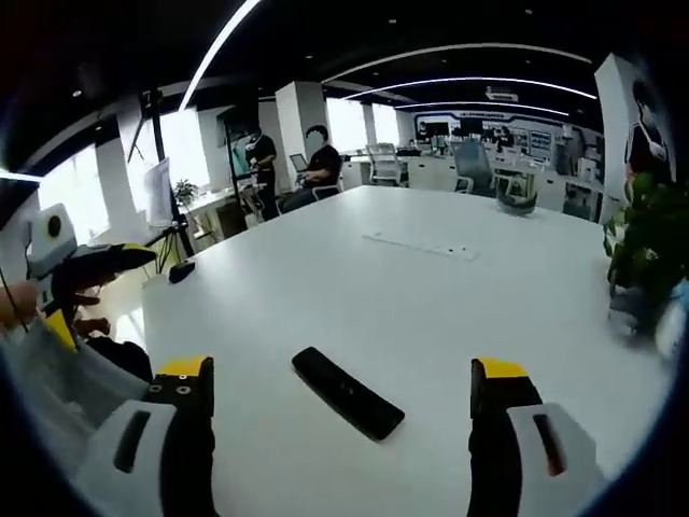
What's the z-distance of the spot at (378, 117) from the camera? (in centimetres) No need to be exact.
527 centimetres
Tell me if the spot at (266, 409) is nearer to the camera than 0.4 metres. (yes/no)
Yes
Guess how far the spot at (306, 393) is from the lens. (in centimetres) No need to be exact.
23 centimetres
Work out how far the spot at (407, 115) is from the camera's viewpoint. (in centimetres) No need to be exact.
522 centimetres
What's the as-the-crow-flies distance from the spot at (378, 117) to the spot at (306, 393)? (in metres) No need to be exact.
6.51 metres
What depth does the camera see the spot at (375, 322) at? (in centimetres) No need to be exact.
32 centimetres
